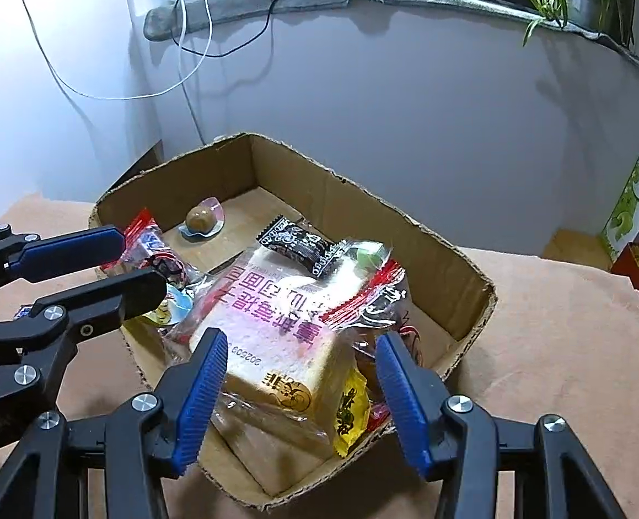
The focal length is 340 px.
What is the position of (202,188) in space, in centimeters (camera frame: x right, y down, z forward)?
(-10.9, -6.7, 30.0)

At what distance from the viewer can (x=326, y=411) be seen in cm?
15.6

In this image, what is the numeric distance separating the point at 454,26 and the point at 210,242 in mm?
515

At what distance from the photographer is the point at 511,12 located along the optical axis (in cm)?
38.3

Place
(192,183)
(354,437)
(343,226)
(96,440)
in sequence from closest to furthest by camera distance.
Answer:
1. (96,440)
2. (354,437)
3. (343,226)
4. (192,183)

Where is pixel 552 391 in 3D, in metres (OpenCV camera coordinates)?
(0.163, 0.092, 0.182)

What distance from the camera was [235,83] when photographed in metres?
0.599

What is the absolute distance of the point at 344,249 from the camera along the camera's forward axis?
0.720 ft

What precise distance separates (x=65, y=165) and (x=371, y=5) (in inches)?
23.66

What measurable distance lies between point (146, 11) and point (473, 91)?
2.281 feet

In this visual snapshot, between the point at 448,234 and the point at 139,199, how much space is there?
25.96 inches

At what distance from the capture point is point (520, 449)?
2.45 inches

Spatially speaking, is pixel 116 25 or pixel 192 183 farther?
pixel 116 25

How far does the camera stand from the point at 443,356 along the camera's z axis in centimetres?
19.8

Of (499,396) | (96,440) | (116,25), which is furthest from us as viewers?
(116,25)

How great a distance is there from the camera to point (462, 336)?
0.671 feet

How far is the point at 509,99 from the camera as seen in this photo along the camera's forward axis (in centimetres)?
49.7

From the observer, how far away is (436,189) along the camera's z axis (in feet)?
2.200

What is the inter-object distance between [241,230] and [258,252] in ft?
0.245

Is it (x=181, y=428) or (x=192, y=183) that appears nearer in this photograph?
(x=181, y=428)

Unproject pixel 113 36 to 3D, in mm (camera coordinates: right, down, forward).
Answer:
(-404, -446, 477)

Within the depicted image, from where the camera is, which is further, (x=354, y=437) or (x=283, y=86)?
(x=283, y=86)

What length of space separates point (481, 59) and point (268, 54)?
0.385 meters
